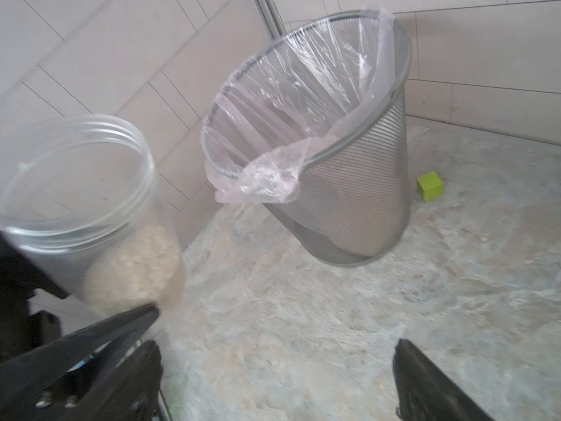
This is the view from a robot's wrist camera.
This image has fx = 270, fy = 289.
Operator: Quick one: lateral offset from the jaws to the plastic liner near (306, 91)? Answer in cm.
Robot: 5.1 cm to the right to line up with the plastic liner near (306, 91).
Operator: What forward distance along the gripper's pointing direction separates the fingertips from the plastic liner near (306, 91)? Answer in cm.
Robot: Approx. 39.1 cm.
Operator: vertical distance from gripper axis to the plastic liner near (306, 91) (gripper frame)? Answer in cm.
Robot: Estimate: 3.9 cm up.
